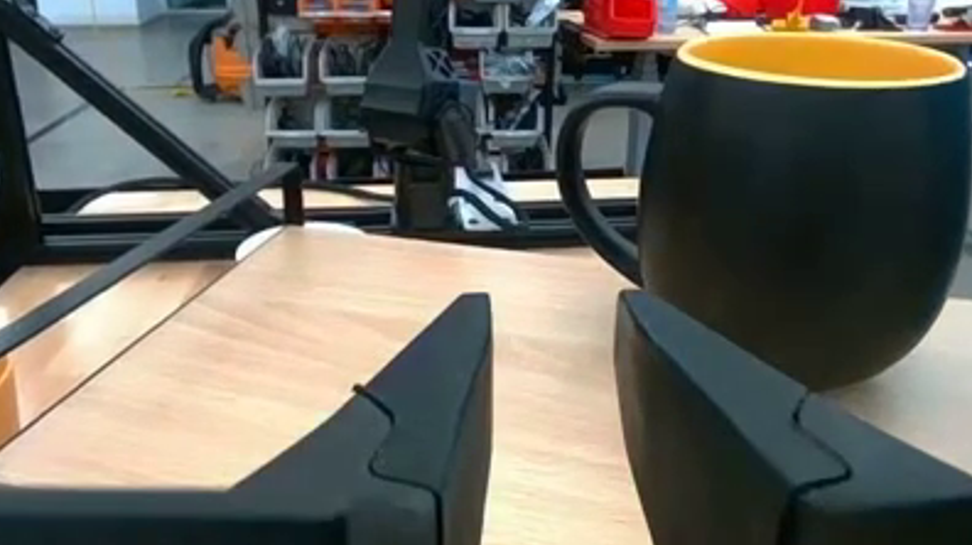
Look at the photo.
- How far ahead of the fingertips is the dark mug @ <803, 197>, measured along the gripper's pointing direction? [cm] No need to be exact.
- 11 centimetres.
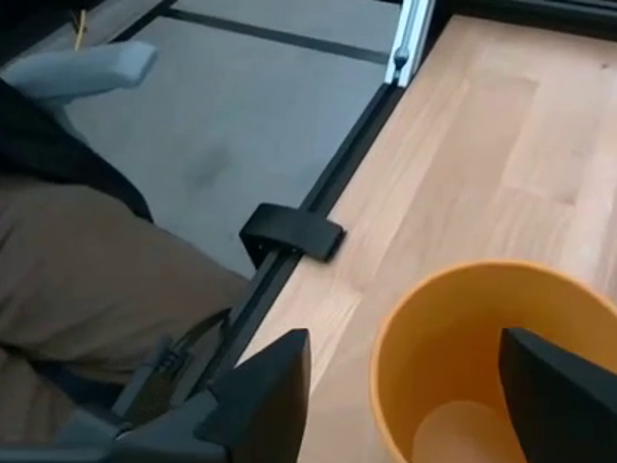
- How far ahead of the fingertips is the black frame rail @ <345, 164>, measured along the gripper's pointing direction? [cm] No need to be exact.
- 23 centimetres.
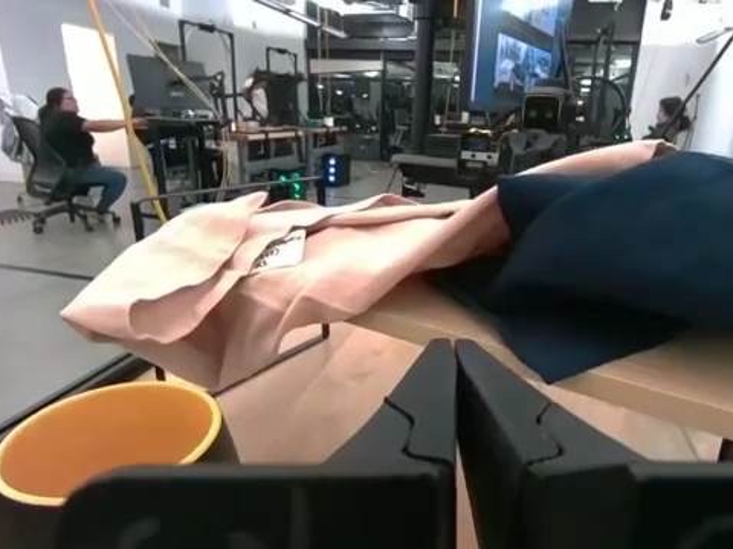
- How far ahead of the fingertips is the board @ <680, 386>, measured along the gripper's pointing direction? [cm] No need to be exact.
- 8 centimetres.
